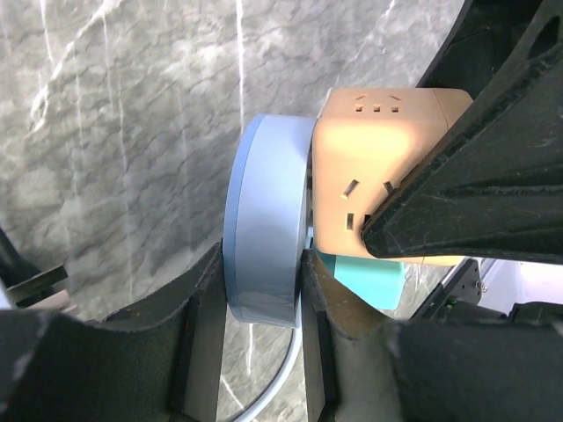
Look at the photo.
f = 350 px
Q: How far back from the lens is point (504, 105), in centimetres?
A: ~8.2 cm
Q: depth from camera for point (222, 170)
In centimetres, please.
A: ~21.9 cm
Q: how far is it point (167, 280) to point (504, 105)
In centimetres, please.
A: ~18.2 cm
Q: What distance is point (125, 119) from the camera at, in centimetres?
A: ~17.9 cm
